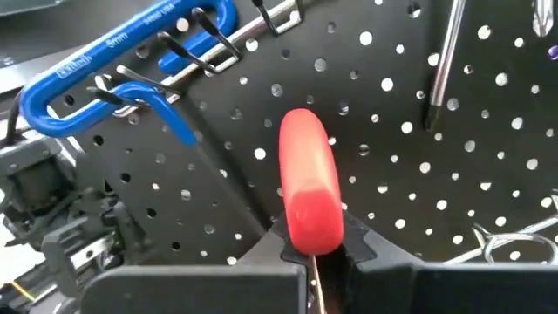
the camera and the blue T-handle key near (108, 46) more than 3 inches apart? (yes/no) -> Yes.
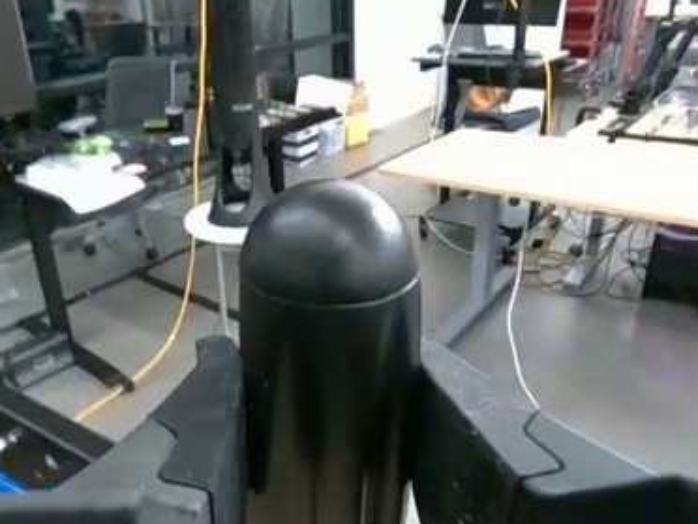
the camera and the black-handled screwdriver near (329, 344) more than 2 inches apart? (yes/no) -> Yes.
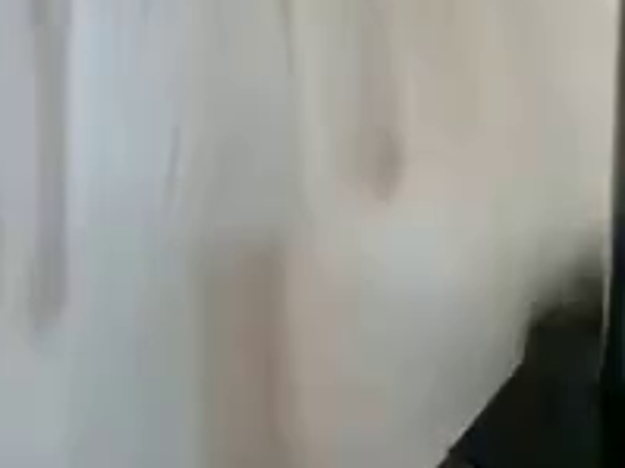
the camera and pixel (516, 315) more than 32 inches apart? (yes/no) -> No.
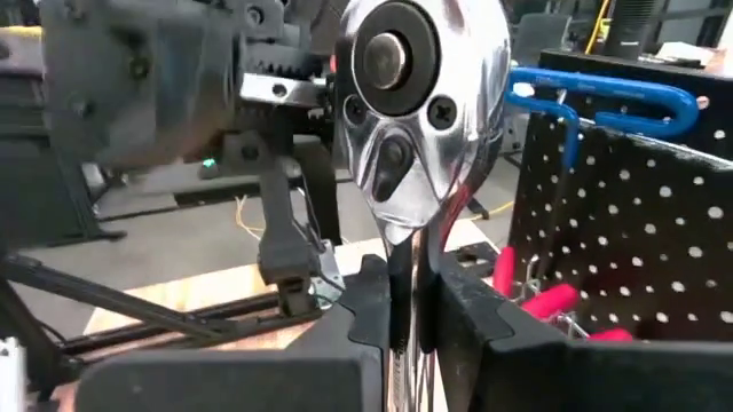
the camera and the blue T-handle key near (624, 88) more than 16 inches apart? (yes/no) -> No.
